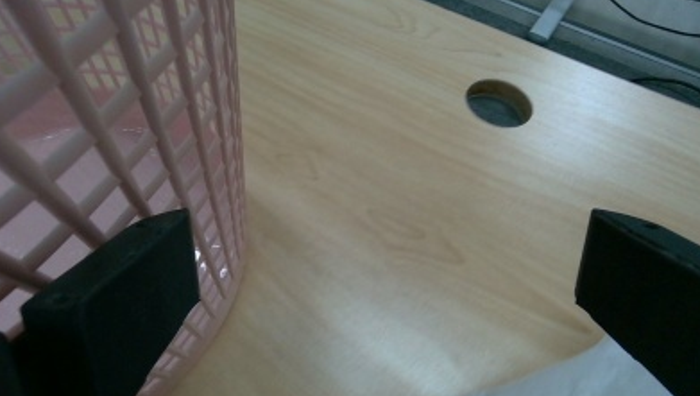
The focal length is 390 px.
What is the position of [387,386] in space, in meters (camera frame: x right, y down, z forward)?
(0.018, 0.088, 0.183)

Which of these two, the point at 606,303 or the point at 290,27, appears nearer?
the point at 606,303

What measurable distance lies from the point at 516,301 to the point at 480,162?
0.094 m

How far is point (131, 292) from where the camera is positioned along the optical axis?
65mm

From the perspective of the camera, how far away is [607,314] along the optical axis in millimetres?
81

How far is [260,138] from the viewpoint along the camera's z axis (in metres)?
0.258

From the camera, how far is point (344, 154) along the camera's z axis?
0.254 meters

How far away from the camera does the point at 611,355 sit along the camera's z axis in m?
0.194

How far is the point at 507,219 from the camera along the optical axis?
0.235 meters

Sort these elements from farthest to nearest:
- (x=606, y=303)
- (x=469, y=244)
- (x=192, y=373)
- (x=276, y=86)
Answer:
(x=276, y=86) > (x=469, y=244) > (x=192, y=373) > (x=606, y=303)

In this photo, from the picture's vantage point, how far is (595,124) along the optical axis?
282 mm

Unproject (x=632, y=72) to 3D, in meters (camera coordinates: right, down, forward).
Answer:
(0.928, -0.412, 1.268)

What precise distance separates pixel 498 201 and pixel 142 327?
0.712 feet

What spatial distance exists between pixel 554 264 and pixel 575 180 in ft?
0.221

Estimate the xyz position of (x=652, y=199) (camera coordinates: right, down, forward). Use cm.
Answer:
(19.5, 0.1, 24.9)

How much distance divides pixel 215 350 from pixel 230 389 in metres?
0.020

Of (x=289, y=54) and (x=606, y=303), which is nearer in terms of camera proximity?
(x=606, y=303)

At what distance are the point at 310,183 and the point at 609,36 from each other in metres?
1.559

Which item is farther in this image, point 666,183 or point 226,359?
point 666,183

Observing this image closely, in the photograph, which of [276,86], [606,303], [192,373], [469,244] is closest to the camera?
[606,303]

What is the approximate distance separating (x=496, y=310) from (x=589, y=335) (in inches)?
1.91

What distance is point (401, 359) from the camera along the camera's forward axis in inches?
7.45

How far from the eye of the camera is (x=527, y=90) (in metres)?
0.297
